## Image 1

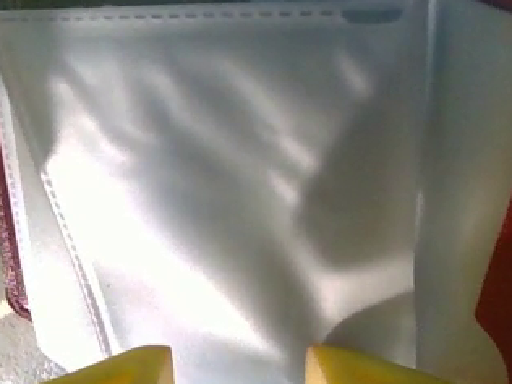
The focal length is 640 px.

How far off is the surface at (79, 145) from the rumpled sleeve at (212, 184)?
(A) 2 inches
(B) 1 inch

(B) 1 inch

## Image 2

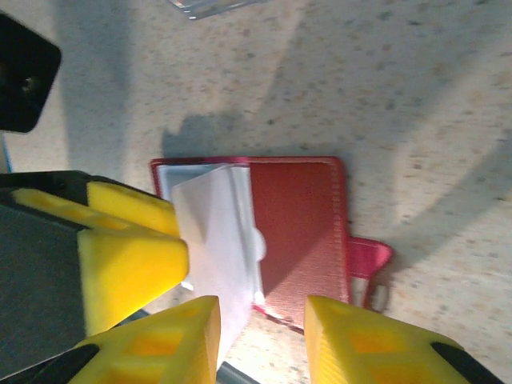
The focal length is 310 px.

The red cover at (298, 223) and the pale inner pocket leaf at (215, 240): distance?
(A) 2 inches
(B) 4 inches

(A) 2 inches

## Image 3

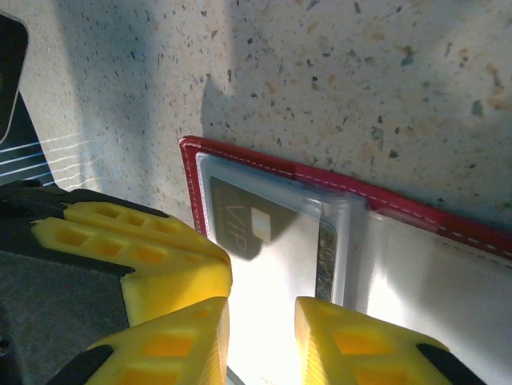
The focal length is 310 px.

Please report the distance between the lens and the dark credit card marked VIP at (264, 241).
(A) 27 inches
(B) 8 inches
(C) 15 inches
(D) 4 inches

(D) 4 inches

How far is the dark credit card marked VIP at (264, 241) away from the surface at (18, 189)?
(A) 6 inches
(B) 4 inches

(B) 4 inches

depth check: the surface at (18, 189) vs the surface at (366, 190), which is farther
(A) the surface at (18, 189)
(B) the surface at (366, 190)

(A) the surface at (18, 189)

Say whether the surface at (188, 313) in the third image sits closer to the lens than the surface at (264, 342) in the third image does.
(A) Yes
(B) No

(A) Yes

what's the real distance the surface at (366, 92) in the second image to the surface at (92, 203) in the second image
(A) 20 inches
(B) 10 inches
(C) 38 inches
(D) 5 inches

(D) 5 inches

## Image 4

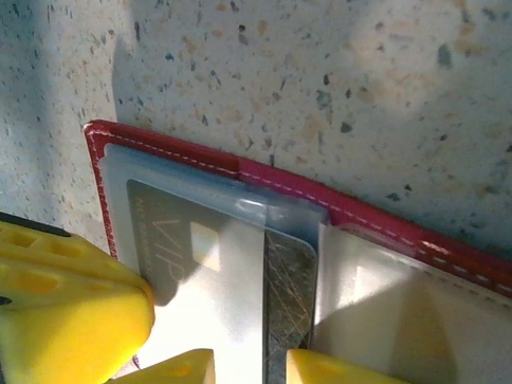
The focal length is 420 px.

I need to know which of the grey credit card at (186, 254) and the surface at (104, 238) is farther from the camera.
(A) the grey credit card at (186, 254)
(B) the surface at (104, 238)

(B) the surface at (104, 238)

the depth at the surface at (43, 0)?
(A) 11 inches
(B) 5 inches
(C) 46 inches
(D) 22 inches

(B) 5 inches

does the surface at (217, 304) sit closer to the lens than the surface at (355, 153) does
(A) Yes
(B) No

(B) No

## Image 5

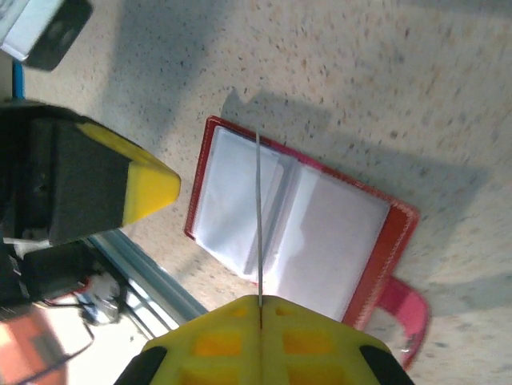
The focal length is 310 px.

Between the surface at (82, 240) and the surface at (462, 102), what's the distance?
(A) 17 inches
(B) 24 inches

(A) 17 inches

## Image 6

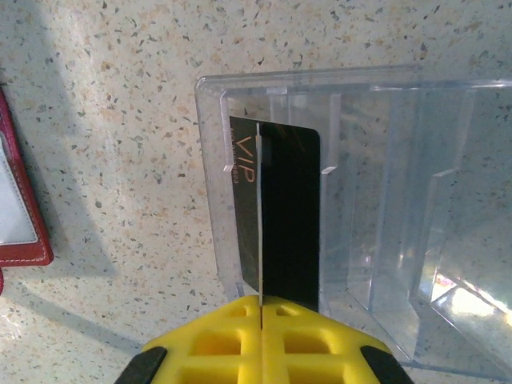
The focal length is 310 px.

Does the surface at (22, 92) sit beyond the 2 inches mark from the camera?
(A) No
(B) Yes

(B) Yes

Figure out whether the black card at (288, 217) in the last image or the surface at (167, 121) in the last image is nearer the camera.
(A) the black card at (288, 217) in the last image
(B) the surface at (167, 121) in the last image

(A) the black card at (288, 217) in the last image

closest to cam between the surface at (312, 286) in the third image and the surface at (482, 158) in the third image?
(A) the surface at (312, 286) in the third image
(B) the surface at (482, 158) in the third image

(B) the surface at (482, 158) in the third image

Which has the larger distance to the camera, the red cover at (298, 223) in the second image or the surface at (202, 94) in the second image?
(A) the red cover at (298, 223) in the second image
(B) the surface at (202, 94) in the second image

(B) the surface at (202, 94) in the second image

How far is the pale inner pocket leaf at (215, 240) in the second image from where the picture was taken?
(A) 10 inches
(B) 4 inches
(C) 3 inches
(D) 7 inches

(D) 7 inches

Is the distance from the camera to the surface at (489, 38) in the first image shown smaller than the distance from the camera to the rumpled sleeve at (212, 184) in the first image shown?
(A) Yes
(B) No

(A) Yes

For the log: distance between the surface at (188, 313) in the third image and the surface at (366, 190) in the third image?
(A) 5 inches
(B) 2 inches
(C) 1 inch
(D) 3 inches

(B) 2 inches

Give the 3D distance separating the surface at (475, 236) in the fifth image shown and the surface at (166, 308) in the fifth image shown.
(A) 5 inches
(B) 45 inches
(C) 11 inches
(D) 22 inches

(C) 11 inches

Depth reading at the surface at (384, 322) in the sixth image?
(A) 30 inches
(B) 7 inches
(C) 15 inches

(B) 7 inches

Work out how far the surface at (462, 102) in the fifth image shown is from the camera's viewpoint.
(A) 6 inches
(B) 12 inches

(A) 6 inches

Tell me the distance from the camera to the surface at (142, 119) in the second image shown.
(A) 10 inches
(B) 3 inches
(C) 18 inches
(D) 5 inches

(A) 10 inches

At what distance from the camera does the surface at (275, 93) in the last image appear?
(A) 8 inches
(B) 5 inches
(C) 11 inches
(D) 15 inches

(B) 5 inches

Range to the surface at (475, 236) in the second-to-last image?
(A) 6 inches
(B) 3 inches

(A) 6 inches

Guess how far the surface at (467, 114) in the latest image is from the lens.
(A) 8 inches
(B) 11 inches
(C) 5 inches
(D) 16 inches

(C) 5 inches

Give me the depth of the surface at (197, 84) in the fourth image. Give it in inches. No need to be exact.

4 inches

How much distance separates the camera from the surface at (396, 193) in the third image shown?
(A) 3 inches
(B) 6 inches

(A) 3 inches

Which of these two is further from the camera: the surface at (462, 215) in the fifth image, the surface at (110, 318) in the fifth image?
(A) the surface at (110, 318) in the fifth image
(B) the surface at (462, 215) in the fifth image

(A) the surface at (110, 318) in the fifth image

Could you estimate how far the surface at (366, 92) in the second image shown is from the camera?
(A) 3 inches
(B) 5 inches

(B) 5 inches

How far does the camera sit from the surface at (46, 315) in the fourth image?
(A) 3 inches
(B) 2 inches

(A) 3 inches

